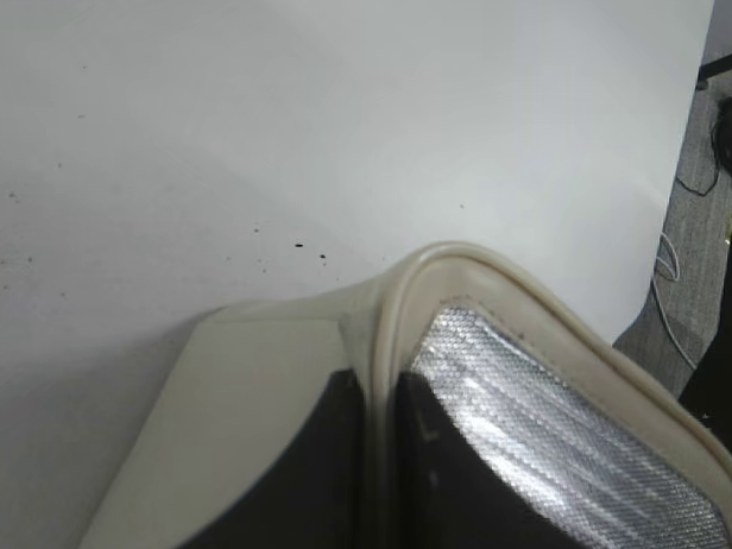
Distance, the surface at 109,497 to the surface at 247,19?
approx. 8.0 inches

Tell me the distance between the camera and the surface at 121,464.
approx. 8.6 inches

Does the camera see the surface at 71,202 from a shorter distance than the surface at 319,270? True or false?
true

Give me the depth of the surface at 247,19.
approx. 10.2 inches

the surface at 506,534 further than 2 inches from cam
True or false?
true

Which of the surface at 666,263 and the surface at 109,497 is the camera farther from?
the surface at 666,263

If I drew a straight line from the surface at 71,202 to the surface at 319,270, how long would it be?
approx. 4.1 inches

